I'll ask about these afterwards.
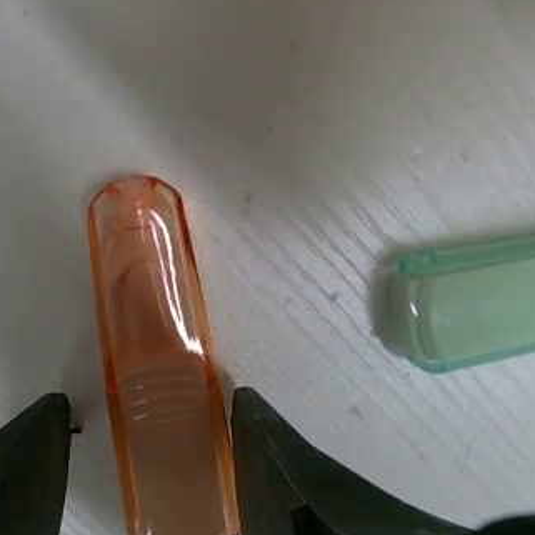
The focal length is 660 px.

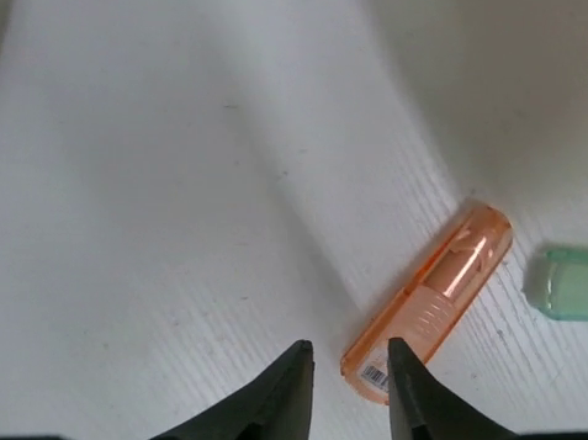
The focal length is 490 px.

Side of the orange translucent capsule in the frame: right.
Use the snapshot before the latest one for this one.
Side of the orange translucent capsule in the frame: left.
